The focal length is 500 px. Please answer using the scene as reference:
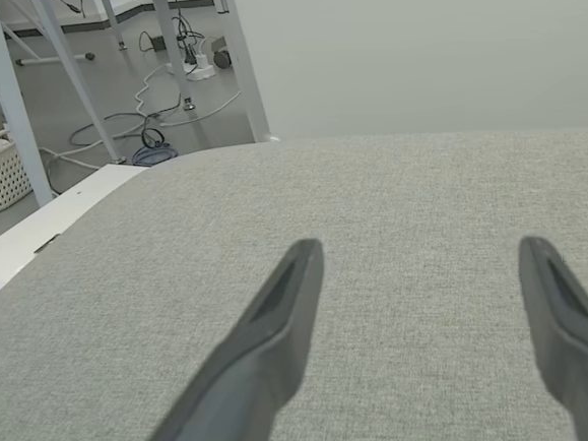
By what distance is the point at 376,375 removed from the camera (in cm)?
22.6

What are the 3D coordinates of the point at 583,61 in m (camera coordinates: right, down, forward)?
(0.357, -0.200, 0.555)

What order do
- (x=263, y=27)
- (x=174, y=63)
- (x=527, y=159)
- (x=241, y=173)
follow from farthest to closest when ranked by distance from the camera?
(x=174, y=63) → (x=263, y=27) → (x=241, y=173) → (x=527, y=159)

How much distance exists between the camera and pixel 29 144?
113.8 centimetres

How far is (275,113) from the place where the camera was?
761 mm

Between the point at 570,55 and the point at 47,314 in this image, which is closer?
the point at 47,314

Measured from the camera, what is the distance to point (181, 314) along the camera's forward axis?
29.9 centimetres

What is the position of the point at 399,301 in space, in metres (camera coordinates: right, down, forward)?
(0.056, 0.043, 0.257)

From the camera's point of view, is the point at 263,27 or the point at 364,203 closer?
the point at 364,203

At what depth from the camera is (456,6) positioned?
1.888 ft

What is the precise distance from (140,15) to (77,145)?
162.3 cm

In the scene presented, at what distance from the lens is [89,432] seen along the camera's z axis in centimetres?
24.9

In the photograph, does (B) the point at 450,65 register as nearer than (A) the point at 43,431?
No

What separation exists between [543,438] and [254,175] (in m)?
0.308

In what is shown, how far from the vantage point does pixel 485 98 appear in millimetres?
627

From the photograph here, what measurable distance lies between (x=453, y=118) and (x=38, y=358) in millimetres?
553

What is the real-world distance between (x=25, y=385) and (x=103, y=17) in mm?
2913

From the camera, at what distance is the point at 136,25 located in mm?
2838

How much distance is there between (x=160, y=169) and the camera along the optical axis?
512 mm

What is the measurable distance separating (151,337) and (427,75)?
503 mm

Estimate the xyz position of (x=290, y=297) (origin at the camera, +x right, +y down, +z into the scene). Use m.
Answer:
(0.000, 0.013, 0.088)

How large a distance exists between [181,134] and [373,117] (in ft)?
3.230

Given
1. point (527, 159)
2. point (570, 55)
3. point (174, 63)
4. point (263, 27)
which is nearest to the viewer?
point (527, 159)
